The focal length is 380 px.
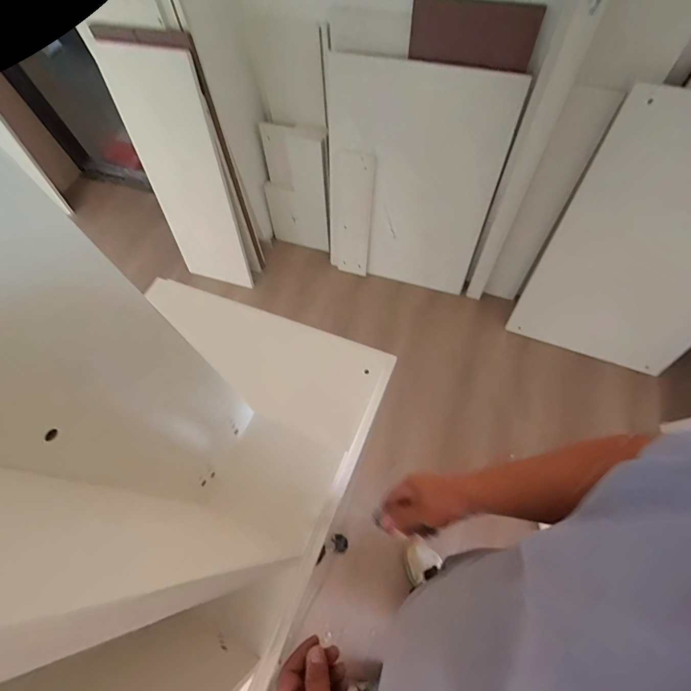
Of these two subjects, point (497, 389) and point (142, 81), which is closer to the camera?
point (142, 81)

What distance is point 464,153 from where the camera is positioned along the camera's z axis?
1485 millimetres

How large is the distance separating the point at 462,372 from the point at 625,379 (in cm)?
66.6

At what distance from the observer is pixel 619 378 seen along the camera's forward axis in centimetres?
159.7

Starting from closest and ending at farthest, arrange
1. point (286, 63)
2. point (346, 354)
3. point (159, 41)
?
point (346, 354) < point (159, 41) < point (286, 63)

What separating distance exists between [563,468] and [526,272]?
1456 millimetres

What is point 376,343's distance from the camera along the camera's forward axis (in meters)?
2.003

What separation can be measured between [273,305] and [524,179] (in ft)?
4.164

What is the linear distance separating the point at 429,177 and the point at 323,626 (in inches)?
66.67

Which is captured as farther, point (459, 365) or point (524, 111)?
point (459, 365)

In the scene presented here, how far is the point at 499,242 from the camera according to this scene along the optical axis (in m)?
1.647

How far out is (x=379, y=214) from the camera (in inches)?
67.04

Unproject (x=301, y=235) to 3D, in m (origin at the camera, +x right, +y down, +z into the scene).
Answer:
(-0.230, -0.578, 2.011)

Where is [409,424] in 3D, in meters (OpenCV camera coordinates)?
(0.344, 0.427, 2.055)

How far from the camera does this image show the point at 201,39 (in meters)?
1.587

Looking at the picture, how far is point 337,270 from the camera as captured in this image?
197.1 cm

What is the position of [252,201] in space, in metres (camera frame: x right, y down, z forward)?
(-0.490, -0.761, 2.025)

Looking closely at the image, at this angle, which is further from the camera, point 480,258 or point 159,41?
point 480,258

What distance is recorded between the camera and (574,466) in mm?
461

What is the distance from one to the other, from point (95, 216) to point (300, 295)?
1501 mm

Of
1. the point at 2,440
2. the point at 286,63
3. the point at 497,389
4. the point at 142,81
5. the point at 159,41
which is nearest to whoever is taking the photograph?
the point at 2,440

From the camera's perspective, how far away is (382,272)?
187.2 cm

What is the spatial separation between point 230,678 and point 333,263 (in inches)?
66.42
